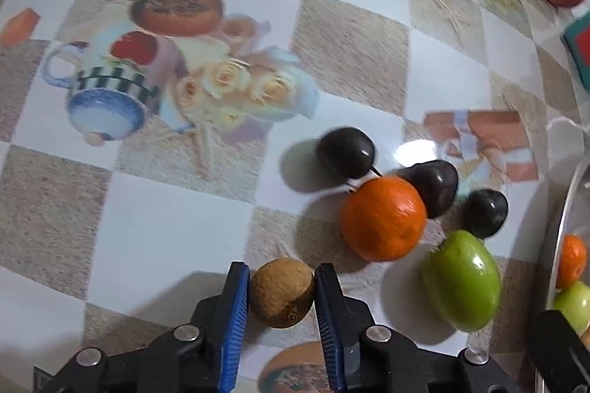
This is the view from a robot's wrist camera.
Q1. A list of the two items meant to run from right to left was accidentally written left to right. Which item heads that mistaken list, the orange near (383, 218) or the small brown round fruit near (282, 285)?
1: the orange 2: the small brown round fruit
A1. 2: the small brown round fruit

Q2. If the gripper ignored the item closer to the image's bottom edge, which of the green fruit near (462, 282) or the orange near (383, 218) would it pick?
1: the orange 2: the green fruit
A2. 1: the orange

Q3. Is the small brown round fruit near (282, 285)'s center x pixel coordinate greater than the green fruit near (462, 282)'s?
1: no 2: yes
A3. 1: no

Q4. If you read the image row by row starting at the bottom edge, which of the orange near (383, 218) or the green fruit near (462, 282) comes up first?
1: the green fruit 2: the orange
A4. 1: the green fruit

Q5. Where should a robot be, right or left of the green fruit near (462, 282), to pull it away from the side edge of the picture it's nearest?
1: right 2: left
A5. 2: left

